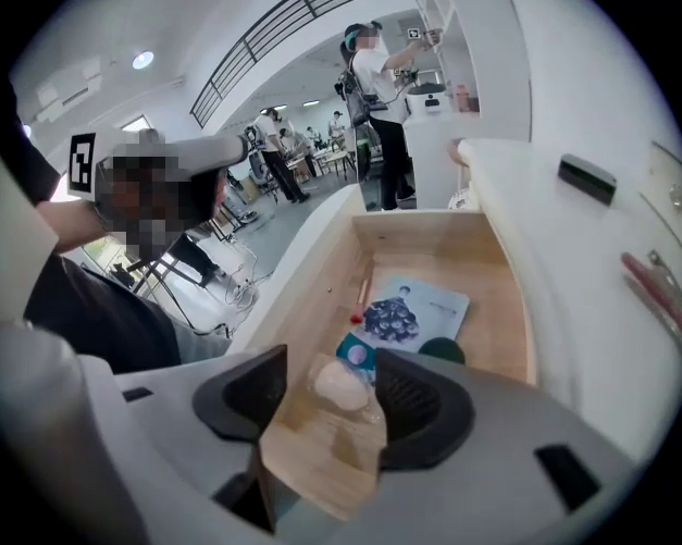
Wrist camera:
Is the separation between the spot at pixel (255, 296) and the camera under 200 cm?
Yes

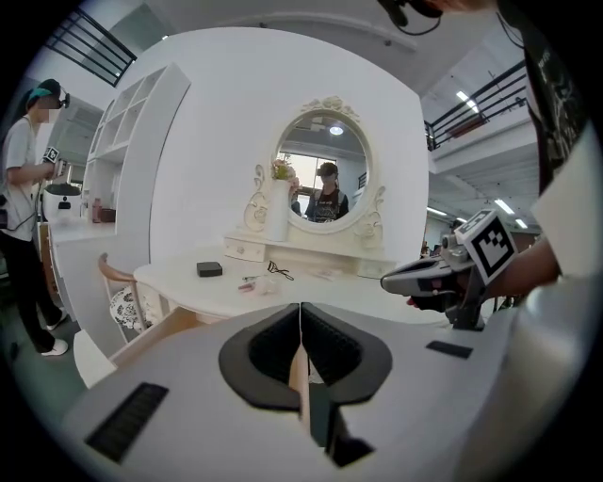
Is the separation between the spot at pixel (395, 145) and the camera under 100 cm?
Yes

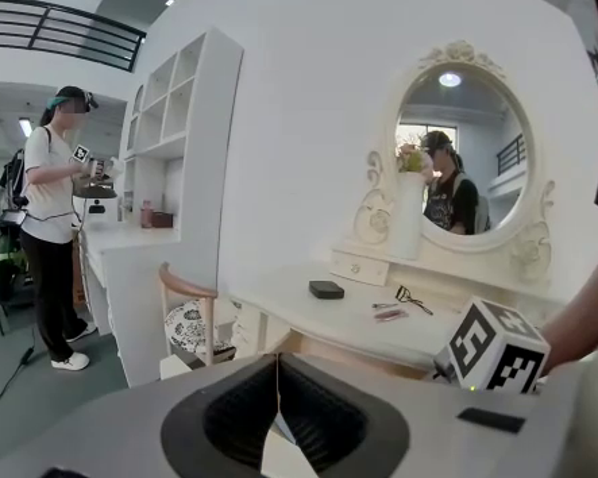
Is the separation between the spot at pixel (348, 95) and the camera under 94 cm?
Yes

